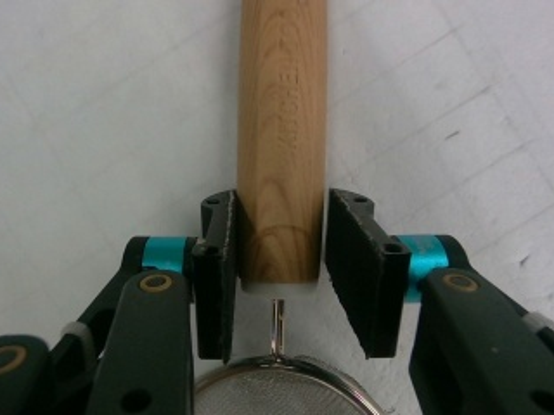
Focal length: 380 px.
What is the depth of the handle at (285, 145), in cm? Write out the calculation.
True span ≈ 1.9 cm
Edges: (239, 145), (322, 145)
Apparent span = 322 - 239 = 83 px
Distance from the camera = focal length * true span / apparent span = 380 * 1.9 / 83 = 8.7 cm
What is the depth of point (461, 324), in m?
0.055
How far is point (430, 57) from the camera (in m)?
0.108
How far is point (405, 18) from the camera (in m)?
0.108
